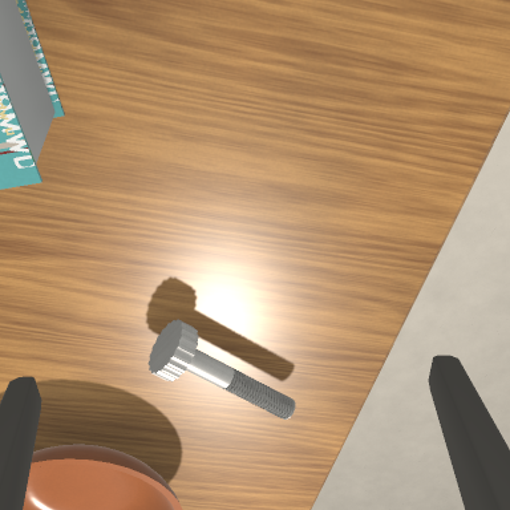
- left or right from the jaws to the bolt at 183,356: Left
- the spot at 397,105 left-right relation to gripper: Right
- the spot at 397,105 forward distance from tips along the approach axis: 0.077 m
